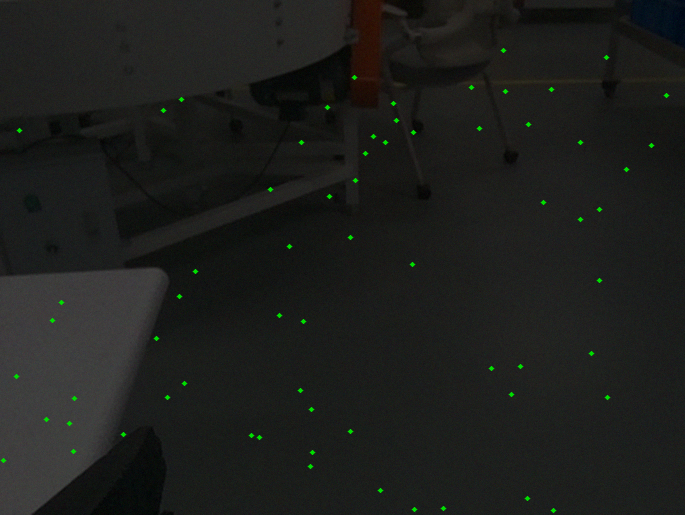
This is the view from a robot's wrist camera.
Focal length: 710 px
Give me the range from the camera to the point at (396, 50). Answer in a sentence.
The camera sees the point at (396, 50) at a depth of 2.42 metres.
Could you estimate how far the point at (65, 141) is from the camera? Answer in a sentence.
The point at (65, 141) sits 1.78 metres from the camera.
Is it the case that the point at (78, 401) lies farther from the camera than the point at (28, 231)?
Nope.
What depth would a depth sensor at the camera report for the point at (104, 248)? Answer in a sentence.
In camera coordinates, the point at (104, 248) has a depth of 1.80 metres.
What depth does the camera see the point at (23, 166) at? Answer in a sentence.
The point at (23, 166) sits 1.65 metres from the camera.
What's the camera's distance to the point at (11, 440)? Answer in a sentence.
The point at (11, 440) sits 0.48 metres from the camera.
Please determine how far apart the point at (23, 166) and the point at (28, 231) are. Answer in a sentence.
The estimated distance from the point at (28, 231) to the point at (23, 166) is 0.16 metres.
